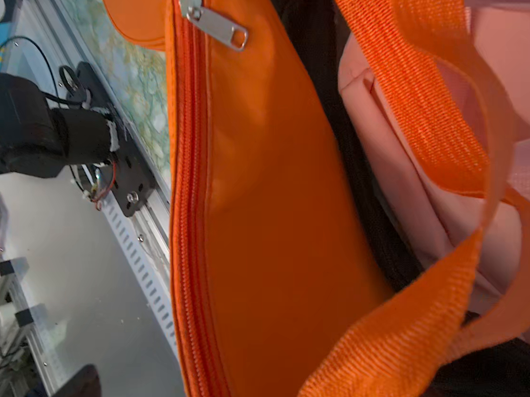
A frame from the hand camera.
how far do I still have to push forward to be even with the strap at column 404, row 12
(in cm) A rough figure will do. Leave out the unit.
7
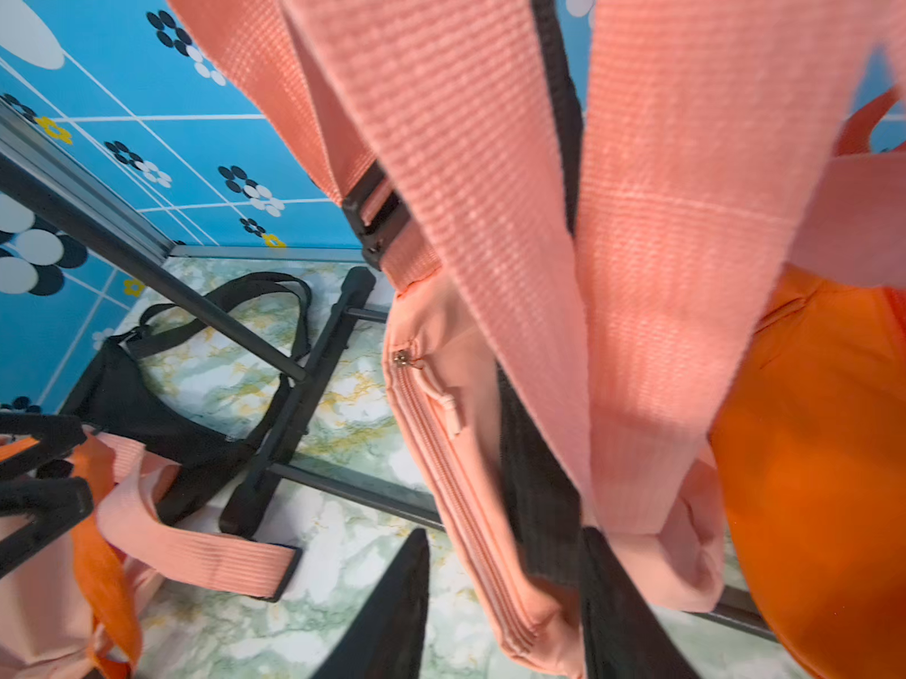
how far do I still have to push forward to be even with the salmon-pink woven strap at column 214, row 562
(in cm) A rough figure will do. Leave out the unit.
14
